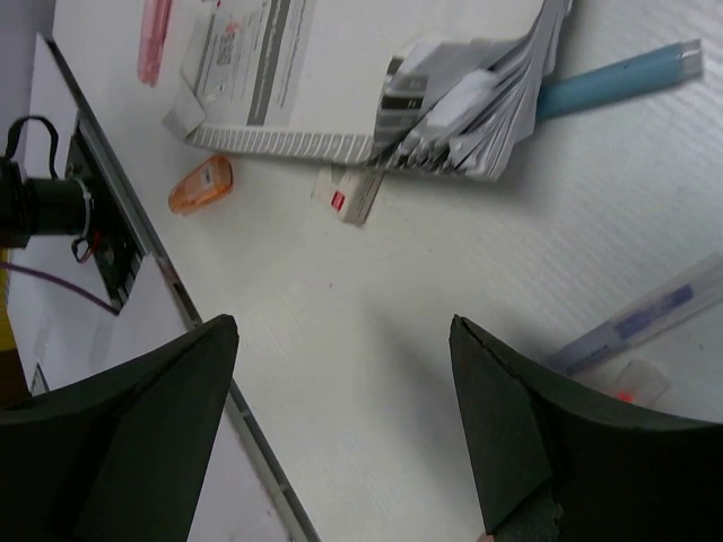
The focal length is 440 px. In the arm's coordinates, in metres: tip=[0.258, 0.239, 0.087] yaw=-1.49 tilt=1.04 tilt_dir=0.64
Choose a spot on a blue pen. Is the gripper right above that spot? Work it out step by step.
Blue pen: pixel (671, 64)
Where the gripper would land: (456, 306)
Gap right in the picture ≈ 0.081 m
Gap up in the picture ≈ 0.086 m
Picture right, in the arm's axes = (cos(yaw), sin(yaw)) = (cos(-1.49), sin(-1.49)) = (0.081, -0.997)
Picture up, in the arm's axes = (-sin(yaw), cos(yaw)) = (0.997, 0.081)
Move = gap right × picture right + gap up × picture up = 0.081 × (0.081, -0.997) + 0.086 × (0.997, 0.081) = (0.092, -0.074) m
New position = tip + move = (0.258, 0.239) + (0.092, -0.074) = (0.350, 0.165) m
Distance to move = √(0.092² + (-0.074)²) = 0.118 m
Lined up (within 0.02 m)? 0.118 ≥ 0.02, so no
